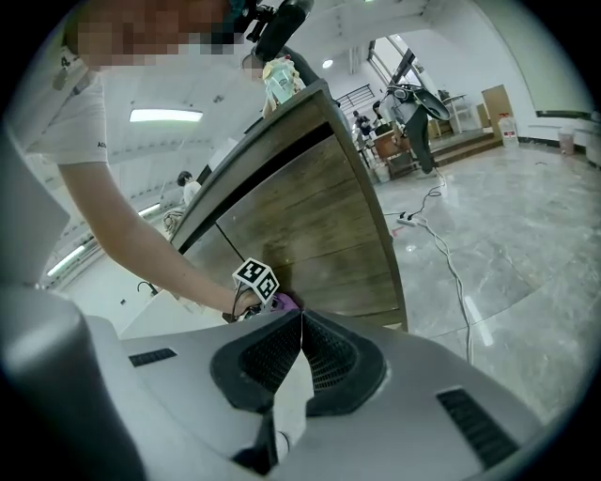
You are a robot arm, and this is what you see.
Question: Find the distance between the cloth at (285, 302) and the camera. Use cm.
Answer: Roughly 41.4 cm

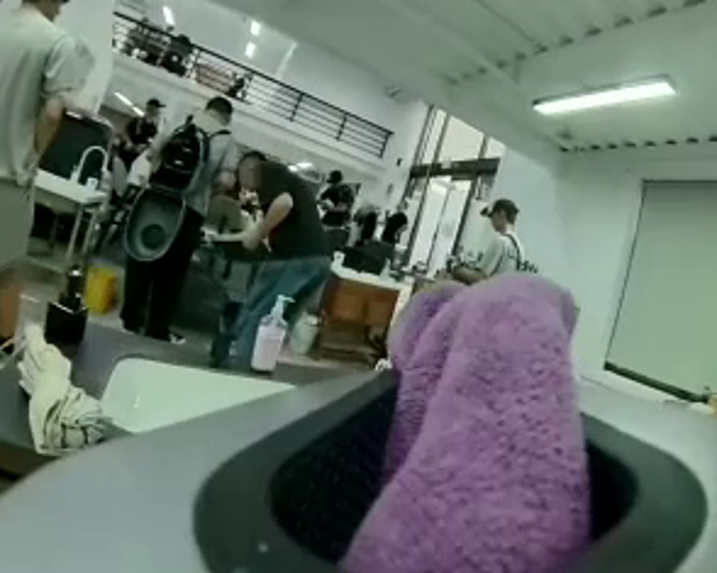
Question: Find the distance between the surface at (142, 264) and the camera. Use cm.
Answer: Roughly 232.6 cm

